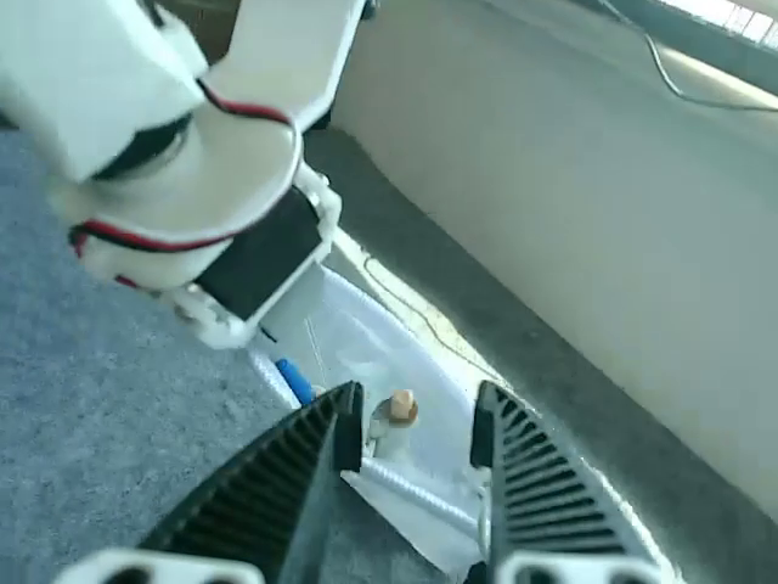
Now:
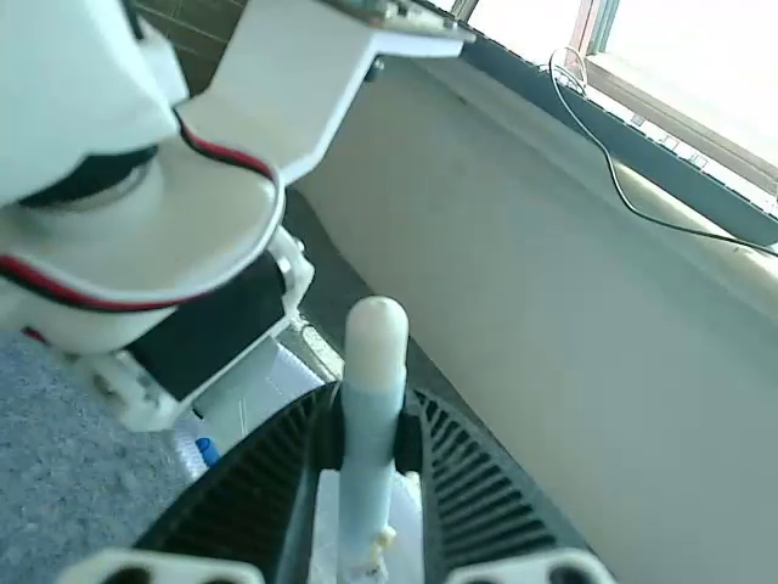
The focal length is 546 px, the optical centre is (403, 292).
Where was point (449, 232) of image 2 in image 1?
[495, 148]
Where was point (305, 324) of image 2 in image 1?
[368, 256]
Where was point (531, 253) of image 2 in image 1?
[580, 157]
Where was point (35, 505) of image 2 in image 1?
[162, 435]
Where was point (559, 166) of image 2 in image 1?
[600, 60]
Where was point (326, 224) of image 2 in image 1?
[375, 158]
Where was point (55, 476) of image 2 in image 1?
[173, 410]
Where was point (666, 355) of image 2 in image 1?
[727, 241]
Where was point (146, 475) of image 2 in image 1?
[247, 402]
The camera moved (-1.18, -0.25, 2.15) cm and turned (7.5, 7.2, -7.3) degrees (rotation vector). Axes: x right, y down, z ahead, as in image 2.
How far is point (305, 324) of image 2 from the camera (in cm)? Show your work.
Same point in image 1: (368, 256)
Lens distortion: small
Without the rotation = (368, 256) rotated by (-7.5, -7.2, 7.3) degrees = (299, 319)
Parallax in x = 299 - 305 = -6 px, too small to triangulate
Depth ≈ 52.9 cm
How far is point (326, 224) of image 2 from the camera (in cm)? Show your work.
Same point in image 1: (375, 158)
Lens distortion: small
Without the rotation = (375, 158) rotated by (-7.5, -7.2, 7.3) degrees = (320, 224)
Parallax in x = 320 - 326 = -6 px, too small to triangulate
Depth ≈ 71.3 cm
